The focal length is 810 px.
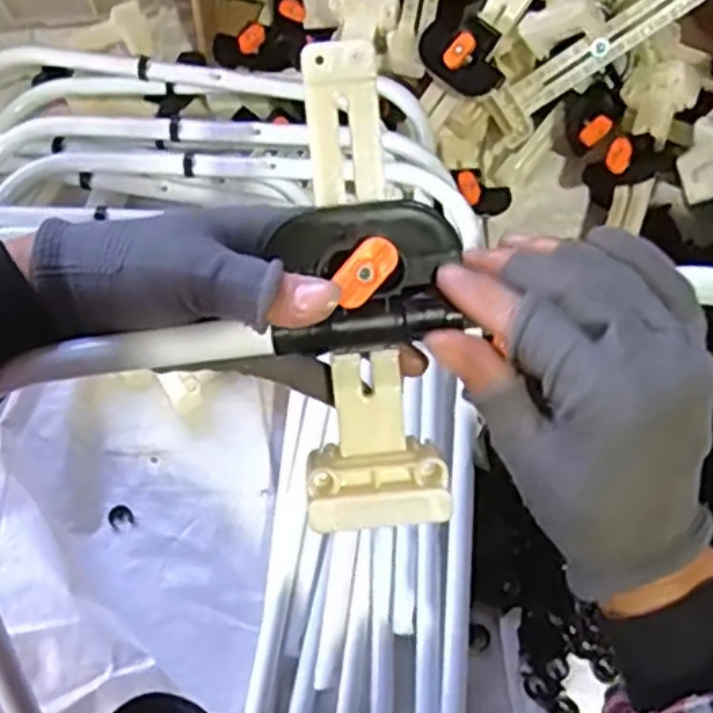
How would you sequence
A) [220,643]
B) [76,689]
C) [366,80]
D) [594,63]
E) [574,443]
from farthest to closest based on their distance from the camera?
[594,63], [220,643], [76,689], [366,80], [574,443]

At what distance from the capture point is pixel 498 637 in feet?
1.990

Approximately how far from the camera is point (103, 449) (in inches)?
26.40

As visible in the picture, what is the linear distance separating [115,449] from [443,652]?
0.312 meters

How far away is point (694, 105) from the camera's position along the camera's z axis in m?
0.752

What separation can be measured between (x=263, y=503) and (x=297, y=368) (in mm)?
326

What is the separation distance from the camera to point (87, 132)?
702 millimetres

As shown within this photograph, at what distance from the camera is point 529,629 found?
2.008ft

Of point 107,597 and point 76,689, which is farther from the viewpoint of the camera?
point 107,597

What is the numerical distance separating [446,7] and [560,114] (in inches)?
5.68

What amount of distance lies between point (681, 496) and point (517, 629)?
353mm

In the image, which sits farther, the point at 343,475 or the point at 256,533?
the point at 256,533

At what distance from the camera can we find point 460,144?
796mm

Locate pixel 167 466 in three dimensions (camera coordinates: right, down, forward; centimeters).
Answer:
(-15.8, 9.2, 67.8)

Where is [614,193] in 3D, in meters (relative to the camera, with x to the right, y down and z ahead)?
(0.233, -0.148, 0.734)

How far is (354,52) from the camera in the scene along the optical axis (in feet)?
1.076

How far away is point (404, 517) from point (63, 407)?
415 millimetres

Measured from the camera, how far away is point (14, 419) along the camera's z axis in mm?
646

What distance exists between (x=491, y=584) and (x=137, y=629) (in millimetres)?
273

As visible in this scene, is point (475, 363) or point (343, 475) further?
point (343, 475)

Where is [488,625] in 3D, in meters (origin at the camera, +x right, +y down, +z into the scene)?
(0.100, 0.203, 0.612)

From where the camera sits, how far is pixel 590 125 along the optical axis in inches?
29.53

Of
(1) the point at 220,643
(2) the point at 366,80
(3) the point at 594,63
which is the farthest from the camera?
(3) the point at 594,63
